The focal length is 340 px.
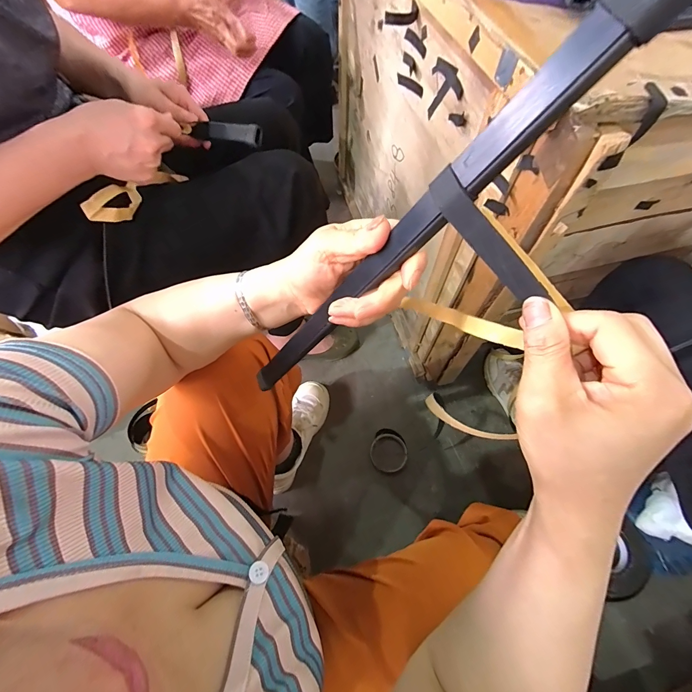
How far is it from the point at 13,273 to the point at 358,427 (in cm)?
63.5

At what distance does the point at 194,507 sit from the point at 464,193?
0.940 ft

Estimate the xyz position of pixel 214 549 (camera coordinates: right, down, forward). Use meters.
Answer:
(-0.100, 0.155, 0.257)

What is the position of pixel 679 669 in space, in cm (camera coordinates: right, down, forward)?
(59.4, 57.5, 59.8)

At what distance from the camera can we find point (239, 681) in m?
0.197

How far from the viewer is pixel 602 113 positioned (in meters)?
0.287

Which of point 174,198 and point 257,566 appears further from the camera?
point 174,198

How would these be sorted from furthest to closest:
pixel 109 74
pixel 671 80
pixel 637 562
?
1. pixel 637 562
2. pixel 109 74
3. pixel 671 80

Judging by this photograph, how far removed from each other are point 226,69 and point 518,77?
68.4 cm

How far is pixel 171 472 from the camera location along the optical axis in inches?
10.34

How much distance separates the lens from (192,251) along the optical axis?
0.473 meters

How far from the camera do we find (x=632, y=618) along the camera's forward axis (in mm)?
642

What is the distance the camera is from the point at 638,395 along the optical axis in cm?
14.7

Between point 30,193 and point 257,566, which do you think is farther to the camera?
point 30,193

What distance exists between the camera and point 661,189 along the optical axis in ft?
1.732

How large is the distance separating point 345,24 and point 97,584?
1.099 m

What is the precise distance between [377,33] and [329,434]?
834mm

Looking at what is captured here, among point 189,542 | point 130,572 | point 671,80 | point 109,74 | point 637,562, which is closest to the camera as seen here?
point 130,572

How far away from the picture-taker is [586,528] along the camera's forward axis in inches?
6.38

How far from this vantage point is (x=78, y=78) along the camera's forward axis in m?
0.450

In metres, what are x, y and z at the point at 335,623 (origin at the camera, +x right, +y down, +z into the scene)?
(-0.012, 0.297, 0.359)

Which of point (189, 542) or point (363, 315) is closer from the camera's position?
point (363, 315)

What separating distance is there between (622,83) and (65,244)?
608 mm
